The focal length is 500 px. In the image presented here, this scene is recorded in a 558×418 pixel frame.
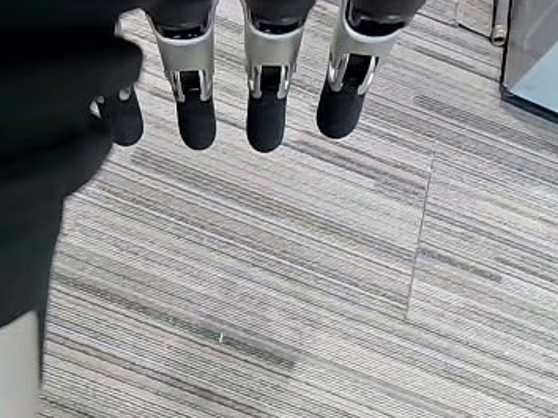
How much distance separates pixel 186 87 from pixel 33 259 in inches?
4.84

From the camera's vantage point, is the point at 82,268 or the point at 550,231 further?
the point at 550,231

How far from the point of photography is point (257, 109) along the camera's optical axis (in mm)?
198

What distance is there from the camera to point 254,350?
595 millimetres

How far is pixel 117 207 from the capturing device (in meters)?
0.641

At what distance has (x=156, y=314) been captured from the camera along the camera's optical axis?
58.6 cm

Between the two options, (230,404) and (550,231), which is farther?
(550,231)

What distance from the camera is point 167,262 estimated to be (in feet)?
2.040

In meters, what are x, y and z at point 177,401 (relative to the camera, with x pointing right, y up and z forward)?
(-0.116, -0.222, 0.544)

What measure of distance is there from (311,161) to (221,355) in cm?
32.2

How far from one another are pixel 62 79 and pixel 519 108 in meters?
0.967

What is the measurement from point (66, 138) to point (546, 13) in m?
0.964

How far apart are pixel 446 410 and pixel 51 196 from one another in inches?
25.91

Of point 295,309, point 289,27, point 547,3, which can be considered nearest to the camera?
point 289,27

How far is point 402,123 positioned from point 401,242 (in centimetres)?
21.1

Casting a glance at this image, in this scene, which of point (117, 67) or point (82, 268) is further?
point (82, 268)

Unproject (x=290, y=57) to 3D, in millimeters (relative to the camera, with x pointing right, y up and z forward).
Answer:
(3, 49, 171)

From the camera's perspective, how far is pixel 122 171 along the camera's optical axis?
0.670 metres

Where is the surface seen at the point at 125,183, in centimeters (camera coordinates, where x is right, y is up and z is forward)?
(-20.9, 3.4, 66.1)

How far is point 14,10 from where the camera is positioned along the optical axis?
0.048 m

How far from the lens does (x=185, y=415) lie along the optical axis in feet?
1.770

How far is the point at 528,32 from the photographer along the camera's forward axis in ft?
2.945

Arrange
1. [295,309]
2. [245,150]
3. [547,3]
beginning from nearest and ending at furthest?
[295,309]
[245,150]
[547,3]
